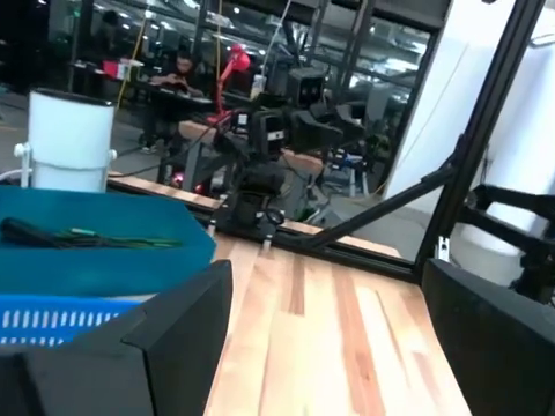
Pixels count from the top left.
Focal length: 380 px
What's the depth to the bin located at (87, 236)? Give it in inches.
20.7 in
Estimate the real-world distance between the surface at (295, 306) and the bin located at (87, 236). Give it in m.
0.305 m
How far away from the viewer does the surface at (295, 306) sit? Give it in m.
0.542 m
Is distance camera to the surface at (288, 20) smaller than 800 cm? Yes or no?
yes
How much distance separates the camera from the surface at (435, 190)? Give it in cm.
67.6 cm
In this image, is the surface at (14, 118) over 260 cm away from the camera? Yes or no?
yes
